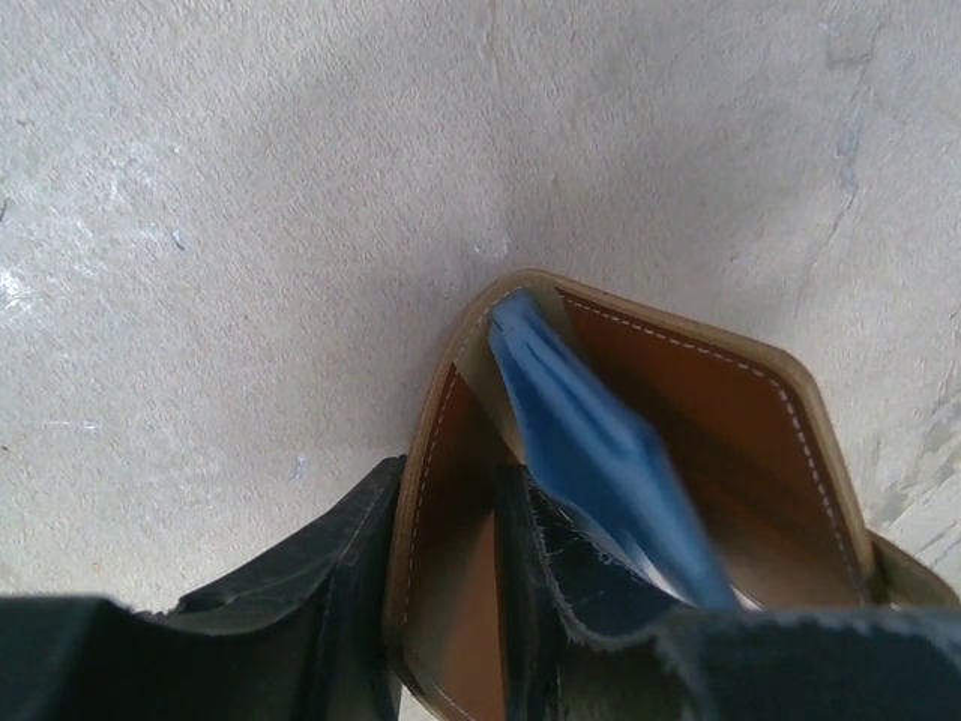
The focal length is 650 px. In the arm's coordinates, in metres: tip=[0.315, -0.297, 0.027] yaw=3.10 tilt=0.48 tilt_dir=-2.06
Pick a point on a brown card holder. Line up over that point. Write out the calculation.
Brown card holder: at (721, 391)
Where the gripper would land: (456, 472)
Gap right in the picture ≈ 0.046 m
Gap up in the picture ≈ 0.029 m
Picture right, in the arm's axes = (cos(yaw), sin(yaw)) = (cos(3.10), sin(3.10)) = (-0.999, 0.042)
Picture up, in the arm's axes = (-sin(yaw), cos(yaw)) = (-0.042, -0.999)
Move = gap right × picture right + gap up × picture up = 0.046 × (-0.999, 0.042) + 0.029 × (-0.042, -0.999) = (-0.047, -0.027) m
Target = tip + move = (0.315, -0.297) + (-0.047, -0.027) = (0.268, -0.324) m
Distance to move = √((-0.047)² + (-0.027)²) = 0.054 m
Lined up before the move (within 0.02 m)? 0.054 ≥ 0.02, so no
